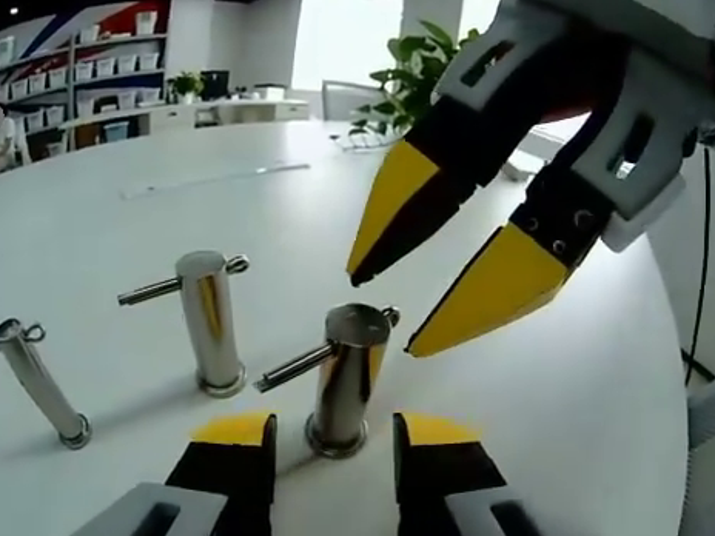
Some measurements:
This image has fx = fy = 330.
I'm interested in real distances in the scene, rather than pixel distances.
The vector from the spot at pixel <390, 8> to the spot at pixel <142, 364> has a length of 3.92 m.
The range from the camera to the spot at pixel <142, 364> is 0.14 m.
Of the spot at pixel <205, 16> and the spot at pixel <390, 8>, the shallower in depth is the spot at pixel <390, 8>.
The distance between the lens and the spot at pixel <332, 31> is 3.41 m.
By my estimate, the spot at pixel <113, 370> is 0.13 m from the camera.
